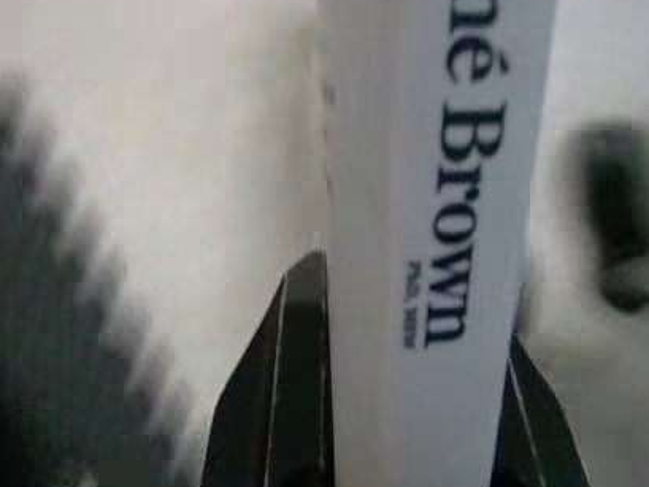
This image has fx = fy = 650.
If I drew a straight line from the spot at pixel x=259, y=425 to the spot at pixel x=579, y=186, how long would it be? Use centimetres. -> Estimated: 55.1 centimetres.
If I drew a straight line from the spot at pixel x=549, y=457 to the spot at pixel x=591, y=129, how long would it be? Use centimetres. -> Estimated: 58.9 centimetres.
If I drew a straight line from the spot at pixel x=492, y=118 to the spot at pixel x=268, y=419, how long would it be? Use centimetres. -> Estimated: 3.9 centimetres.
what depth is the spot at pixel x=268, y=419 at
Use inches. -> It's about 2.7 inches away.
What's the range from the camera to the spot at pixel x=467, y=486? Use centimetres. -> Looks like 6.2 centimetres.
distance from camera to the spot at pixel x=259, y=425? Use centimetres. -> Looks like 7.0 centimetres.
